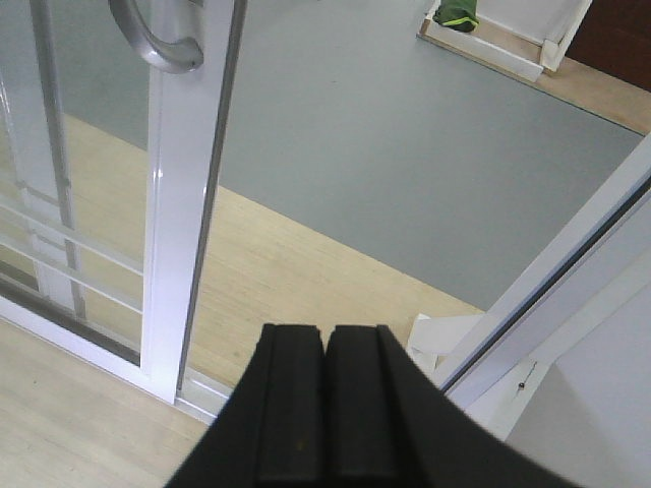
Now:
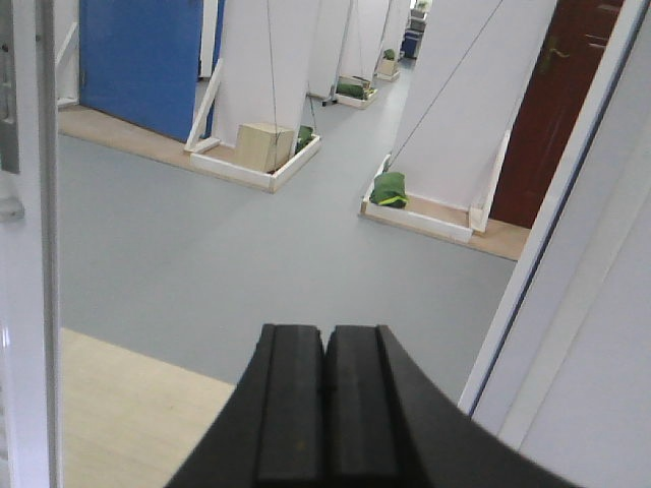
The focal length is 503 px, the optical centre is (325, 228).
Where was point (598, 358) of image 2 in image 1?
out of view
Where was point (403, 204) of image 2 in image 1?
[471, 28]
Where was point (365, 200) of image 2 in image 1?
[428, 18]
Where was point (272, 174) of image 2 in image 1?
out of view
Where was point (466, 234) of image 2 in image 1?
[535, 72]
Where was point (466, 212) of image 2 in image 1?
[539, 46]
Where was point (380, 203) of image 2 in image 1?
[445, 24]
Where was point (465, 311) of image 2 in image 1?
[517, 159]
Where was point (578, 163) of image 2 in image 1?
out of view
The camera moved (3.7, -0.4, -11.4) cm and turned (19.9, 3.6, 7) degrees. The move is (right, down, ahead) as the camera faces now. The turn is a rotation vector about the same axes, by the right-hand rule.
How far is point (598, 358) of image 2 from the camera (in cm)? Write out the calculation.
In image 1: out of view, so can't triangulate
Depth ≈ 51.9 cm
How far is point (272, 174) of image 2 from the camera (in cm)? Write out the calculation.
In image 1: out of view, so can't triangulate
Depth ≈ 295.2 cm
